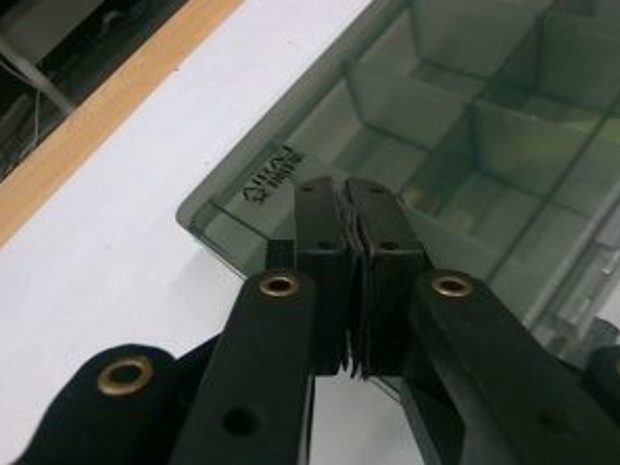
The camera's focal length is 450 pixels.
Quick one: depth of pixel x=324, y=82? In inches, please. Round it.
8 in

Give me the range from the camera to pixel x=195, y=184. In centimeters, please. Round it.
25 cm

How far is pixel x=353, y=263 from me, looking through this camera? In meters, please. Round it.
0.09 m

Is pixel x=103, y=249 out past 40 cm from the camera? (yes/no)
no

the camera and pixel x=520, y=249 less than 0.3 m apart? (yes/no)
yes

